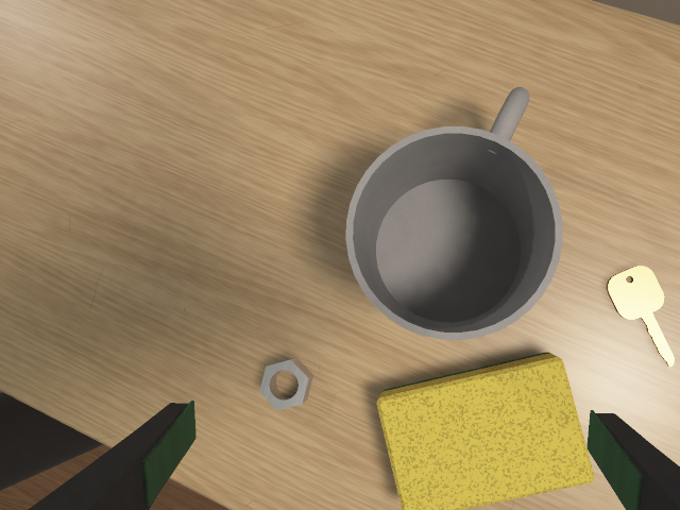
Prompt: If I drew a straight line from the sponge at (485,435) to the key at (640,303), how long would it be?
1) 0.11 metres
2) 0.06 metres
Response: 1) 0.11 metres

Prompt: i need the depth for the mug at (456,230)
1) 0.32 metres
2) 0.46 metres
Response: 1) 0.32 metres

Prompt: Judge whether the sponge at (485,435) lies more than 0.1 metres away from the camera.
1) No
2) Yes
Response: 2) Yes

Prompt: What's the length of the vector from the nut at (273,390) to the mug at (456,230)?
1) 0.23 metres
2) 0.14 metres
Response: 2) 0.14 metres

